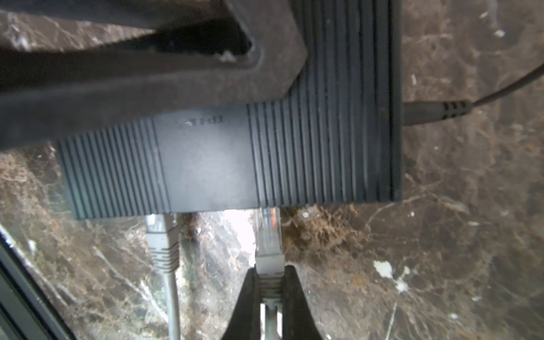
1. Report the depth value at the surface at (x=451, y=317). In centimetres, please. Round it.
About 10 centimetres.
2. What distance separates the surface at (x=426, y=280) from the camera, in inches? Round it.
About 4 inches.
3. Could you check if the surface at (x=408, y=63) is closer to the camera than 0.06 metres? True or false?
False.
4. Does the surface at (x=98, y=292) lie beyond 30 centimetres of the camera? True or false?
False.
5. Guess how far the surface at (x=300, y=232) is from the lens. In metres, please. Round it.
About 0.10 metres.
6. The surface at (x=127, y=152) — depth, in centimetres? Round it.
About 8 centimetres.
